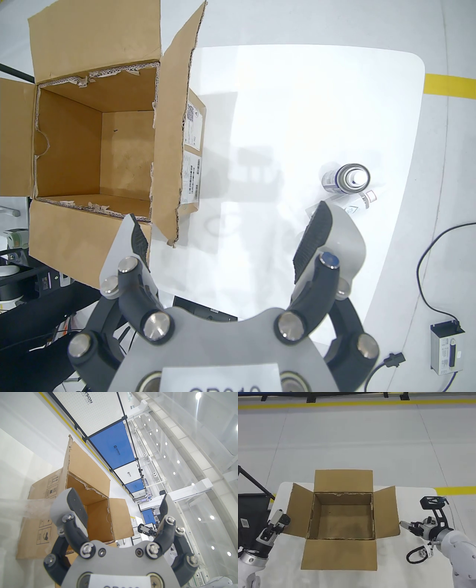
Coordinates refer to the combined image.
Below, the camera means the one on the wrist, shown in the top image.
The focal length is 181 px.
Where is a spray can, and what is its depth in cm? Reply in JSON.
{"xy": [350, 179], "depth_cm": 24.4}
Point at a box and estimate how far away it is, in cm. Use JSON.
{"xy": [97, 45], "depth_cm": 26.5}
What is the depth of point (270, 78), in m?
0.357
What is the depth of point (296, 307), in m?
0.063
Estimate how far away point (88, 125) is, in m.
0.444
